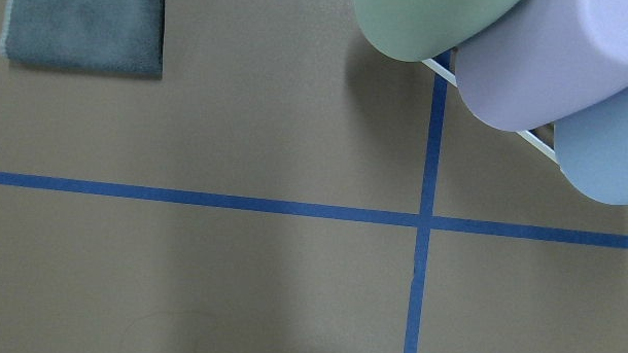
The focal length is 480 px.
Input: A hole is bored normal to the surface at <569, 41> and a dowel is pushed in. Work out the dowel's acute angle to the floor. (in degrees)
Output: About 24°.
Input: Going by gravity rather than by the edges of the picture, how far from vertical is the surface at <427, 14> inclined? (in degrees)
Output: About 8°.
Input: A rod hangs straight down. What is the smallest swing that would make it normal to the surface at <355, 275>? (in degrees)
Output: About 0°.
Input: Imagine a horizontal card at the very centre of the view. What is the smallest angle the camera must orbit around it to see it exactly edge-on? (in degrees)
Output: About 88°.
